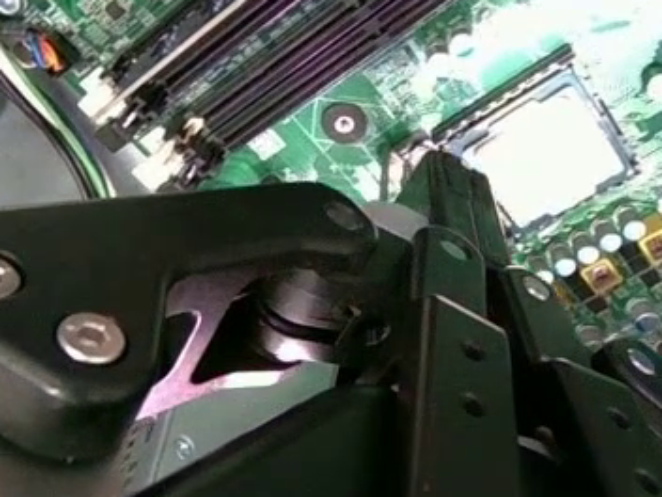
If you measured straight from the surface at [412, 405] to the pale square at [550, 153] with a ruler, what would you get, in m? 0.130
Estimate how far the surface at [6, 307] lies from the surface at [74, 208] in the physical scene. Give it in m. 0.019
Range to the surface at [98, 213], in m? 0.091
